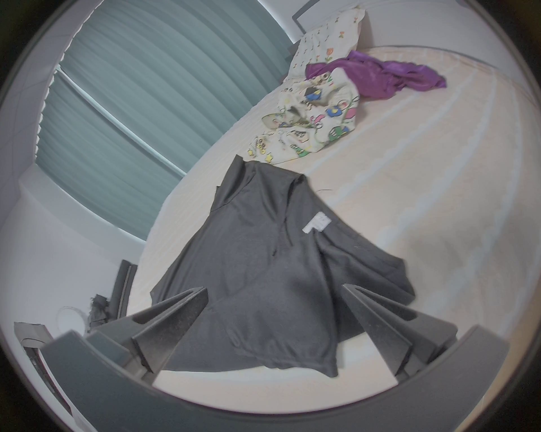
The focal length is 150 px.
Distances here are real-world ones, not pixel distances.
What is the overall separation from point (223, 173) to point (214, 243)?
292 mm

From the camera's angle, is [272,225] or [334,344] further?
[272,225]

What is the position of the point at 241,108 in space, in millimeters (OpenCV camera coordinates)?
(-288, -1068, 1232)

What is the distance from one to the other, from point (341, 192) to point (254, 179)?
19.1cm

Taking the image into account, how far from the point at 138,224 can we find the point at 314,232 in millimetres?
2598

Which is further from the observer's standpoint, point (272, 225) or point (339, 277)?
point (272, 225)

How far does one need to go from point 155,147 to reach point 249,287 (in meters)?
1.787

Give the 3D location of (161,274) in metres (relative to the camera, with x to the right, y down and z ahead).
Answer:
(-0.394, 0.209, 0.431)

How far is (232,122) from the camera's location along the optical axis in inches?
51.27

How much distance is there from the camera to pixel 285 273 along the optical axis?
0.162 m

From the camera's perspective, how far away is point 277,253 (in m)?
0.185

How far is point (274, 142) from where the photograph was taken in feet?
1.004

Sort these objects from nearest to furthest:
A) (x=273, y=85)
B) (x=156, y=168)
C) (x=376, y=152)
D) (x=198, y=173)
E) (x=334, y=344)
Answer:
(x=334, y=344)
(x=376, y=152)
(x=198, y=173)
(x=273, y=85)
(x=156, y=168)

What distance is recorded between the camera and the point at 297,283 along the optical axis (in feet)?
0.481

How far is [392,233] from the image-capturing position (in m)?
0.116

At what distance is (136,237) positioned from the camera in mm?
1886

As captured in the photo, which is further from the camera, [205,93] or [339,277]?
[205,93]

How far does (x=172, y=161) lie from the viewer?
54.30 inches

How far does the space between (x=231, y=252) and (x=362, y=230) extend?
0.657 ft

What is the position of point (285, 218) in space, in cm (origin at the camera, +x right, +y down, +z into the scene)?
(2.2, 0.2, 20.7)

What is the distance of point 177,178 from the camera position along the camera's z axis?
1534 mm

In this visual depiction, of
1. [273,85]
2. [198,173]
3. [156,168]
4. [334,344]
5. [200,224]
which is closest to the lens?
[334,344]

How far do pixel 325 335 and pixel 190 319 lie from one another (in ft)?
0.374
